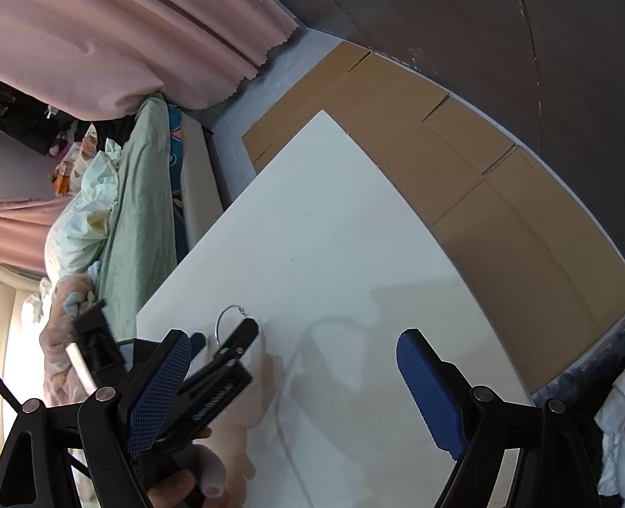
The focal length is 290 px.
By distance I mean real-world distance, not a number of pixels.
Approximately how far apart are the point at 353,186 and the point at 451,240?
17.65 inches

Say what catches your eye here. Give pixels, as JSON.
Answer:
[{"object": "bangle", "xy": [228, 315]}]

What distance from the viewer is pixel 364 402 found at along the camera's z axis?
173 mm

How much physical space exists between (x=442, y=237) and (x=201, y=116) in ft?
4.951

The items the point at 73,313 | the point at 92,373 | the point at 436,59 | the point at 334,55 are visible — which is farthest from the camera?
the point at 334,55

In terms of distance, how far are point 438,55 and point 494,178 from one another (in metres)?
0.334

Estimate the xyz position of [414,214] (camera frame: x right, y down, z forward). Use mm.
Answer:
(69, -27, 189)

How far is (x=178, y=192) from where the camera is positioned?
0.868m

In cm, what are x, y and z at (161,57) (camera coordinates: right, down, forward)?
(-72.6, -97.8, 106.7)

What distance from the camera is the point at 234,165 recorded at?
1247mm

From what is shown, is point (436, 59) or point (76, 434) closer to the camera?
point (76, 434)

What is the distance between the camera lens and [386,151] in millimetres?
759

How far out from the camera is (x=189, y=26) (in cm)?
97.7

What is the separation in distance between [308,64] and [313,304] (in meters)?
1.294

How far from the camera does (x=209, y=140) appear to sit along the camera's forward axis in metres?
1.450

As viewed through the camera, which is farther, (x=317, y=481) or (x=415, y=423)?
(x=317, y=481)

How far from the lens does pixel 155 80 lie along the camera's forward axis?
112.0 cm

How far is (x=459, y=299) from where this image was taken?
0.155 m
